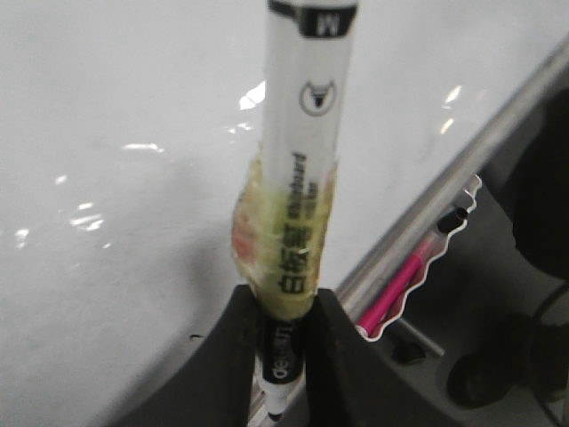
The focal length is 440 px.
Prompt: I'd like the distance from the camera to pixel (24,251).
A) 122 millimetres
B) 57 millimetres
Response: A

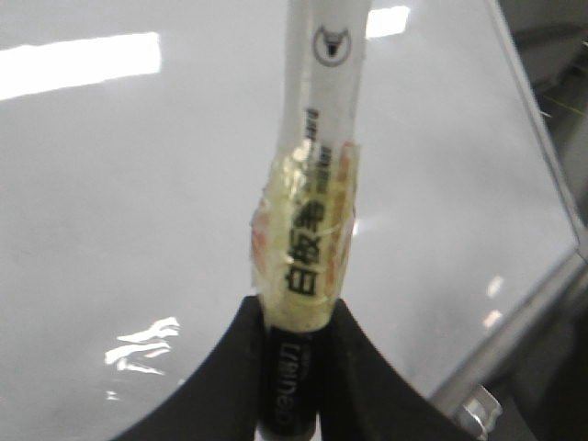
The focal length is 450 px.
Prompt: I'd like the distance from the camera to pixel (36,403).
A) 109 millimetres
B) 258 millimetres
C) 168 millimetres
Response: C

